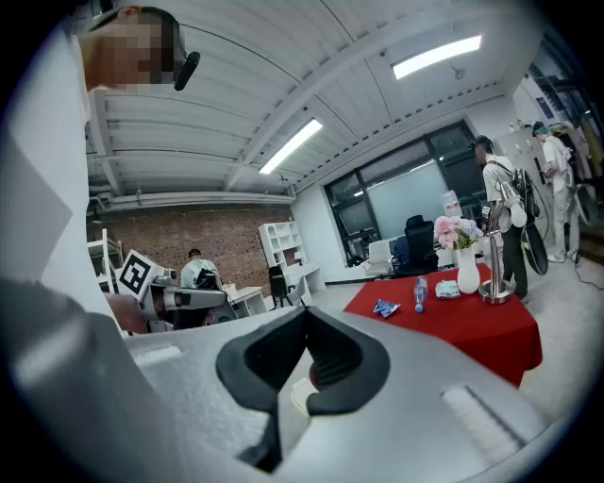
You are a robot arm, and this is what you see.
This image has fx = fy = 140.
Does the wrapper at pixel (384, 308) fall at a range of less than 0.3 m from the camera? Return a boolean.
false
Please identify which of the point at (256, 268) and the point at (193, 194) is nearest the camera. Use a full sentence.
From the camera's viewpoint, the closer of the point at (256, 268) and the point at (193, 194) is the point at (193, 194).
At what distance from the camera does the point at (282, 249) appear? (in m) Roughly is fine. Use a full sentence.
From where the picture was taken, the point at (282, 249) is about 3.3 m away.
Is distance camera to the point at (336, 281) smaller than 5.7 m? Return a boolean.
true
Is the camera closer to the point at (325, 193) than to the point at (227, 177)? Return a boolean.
false
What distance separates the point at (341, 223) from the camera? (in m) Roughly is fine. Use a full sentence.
The distance between the lens and the point at (341, 223) is 3.7 m.
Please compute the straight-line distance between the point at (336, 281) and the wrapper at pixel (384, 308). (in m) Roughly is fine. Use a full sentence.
Between the point at (336, 281) and the wrapper at pixel (384, 308), the distance is 3.1 m.
